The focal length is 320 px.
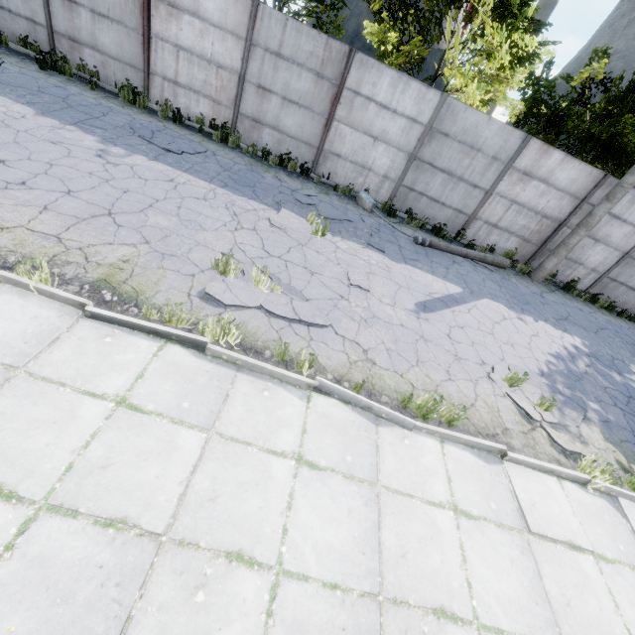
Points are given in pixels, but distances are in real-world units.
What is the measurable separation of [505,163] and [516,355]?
23.4 feet

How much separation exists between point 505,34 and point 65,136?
47.3 feet

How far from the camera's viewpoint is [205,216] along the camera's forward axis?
22.1ft

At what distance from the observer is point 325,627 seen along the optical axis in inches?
103

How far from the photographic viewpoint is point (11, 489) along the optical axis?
2541 millimetres

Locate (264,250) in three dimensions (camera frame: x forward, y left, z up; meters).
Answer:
(6.58, 1.10, 1.39)

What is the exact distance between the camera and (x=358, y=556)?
3076 mm

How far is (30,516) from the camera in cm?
247

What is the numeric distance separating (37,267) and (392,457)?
528 cm

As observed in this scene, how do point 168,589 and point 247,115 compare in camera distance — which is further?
point 247,115

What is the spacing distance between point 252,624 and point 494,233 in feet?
43.3

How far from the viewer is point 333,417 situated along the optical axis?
13.6 ft

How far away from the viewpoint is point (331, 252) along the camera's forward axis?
761 cm

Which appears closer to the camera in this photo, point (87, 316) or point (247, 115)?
point (87, 316)

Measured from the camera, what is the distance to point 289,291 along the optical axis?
19.1ft

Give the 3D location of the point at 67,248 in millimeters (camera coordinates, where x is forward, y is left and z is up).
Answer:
(4660, 3663, 1012)

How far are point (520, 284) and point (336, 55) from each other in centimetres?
937

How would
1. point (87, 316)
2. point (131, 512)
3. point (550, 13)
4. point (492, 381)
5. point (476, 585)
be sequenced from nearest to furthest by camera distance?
point (131, 512)
point (476, 585)
point (87, 316)
point (492, 381)
point (550, 13)

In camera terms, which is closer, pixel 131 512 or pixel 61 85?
pixel 131 512

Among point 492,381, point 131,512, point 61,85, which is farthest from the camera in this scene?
point 61,85

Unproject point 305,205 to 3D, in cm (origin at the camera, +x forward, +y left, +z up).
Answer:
(916, 36, 322)

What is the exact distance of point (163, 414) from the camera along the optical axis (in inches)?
134

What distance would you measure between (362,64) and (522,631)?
12.4 m
